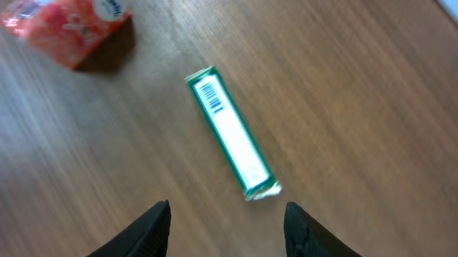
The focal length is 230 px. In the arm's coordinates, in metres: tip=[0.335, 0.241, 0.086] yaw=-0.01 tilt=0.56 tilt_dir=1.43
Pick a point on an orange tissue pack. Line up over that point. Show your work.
Orange tissue pack: pixel (64, 27)
Spot straight below the gripper: (217, 184)
Error right in the picture ≈ -0.109 m
Error up in the picture ≈ 0.111 m
Picture right, in the arm's axes = (cos(yaw), sin(yaw)) = (cos(-0.01), sin(-0.01)) = (1.000, -0.010)
Picture up, in the arm's axes = (-sin(yaw), cos(yaw)) = (0.010, 1.000)
Move = error right * picture right + error up * picture up = -0.109 * (1.000, -0.010) + 0.111 * (0.010, 1.000) = (-0.108, 0.112) m
Goal = tip + move = (0.335, 0.241) + (-0.108, 0.112) = (0.227, 0.353) m
Length of the move = sqrt((-0.108)^2 + 0.112^2) = 0.156 m
Lined up already (within 0.02 m)? 0.156 >= 0.02, so no
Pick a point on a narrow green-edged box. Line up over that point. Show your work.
Narrow green-edged box: pixel (258, 182)
Spot straight below the gripper: (217, 184)
Error right in the picture ≈ 0.027 m
Error up in the picture ≈ 0.006 m
Picture right, in the arm's axes = (cos(yaw), sin(yaw)) = (cos(-0.01), sin(-0.01)) = (1.000, -0.010)
Picture up, in the arm's axes = (-sin(yaw), cos(yaw)) = (0.010, 1.000)
Move = error right * picture right + error up * picture up = 0.027 * (1.000, -0.010) + 0.006 * (0.010, 1.000) = (0.027, 0.006) m
Goal = tip + move = (0.335, 0.241) + (0.027, 0.006) = (0.362, 0.247) m
Length of the move = sqrt(0.027^2 + 0.006^2) = 0.028 m
Lined up already (within 0.02 m)? 0.028 >= 0.02, so no
